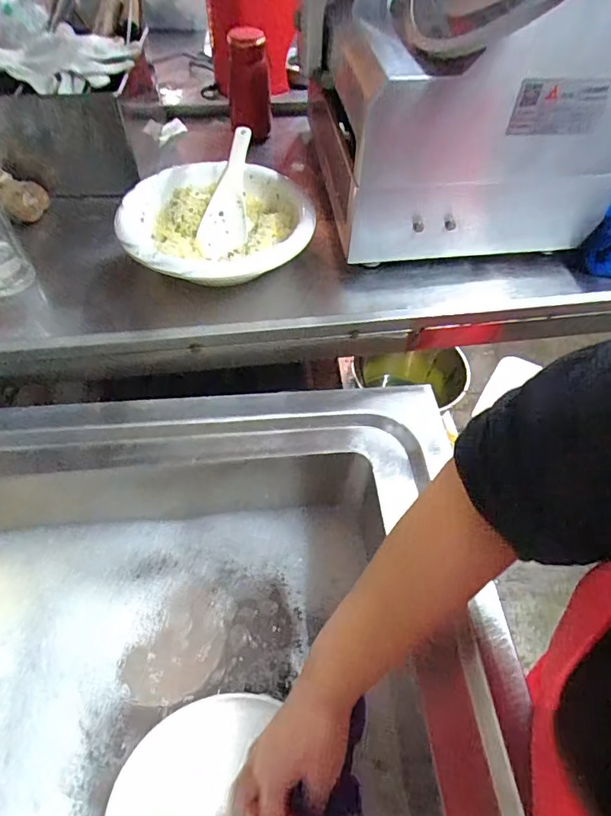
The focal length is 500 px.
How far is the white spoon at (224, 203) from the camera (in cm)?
66.6
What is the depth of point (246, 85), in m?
0.764
